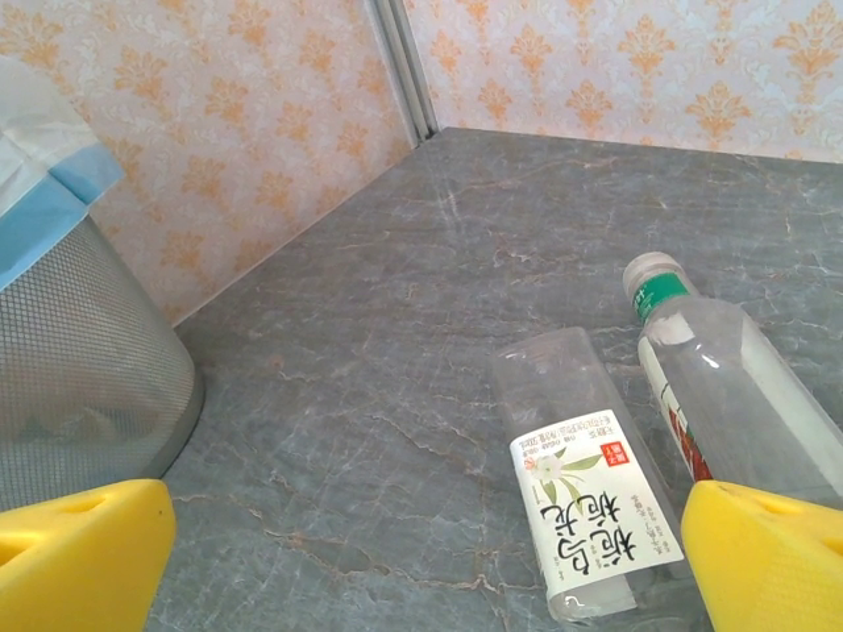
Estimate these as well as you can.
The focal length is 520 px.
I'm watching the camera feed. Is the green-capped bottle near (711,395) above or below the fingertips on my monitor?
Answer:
In the picture, the green-capped bottle near (711,395) is above the fingertips.
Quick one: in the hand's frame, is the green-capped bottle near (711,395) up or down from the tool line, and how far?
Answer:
The TCP, moving up or down in the gripper's frame to center on the green-capped bottle near (711,395), needs to go 7.5 centimetres down.
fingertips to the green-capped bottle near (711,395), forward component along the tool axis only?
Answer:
About 14.0 centimetres, forward only.
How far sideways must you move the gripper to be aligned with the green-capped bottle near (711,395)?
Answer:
For the green-capped bottle near (711,395): 14.0 centimetres to the right.
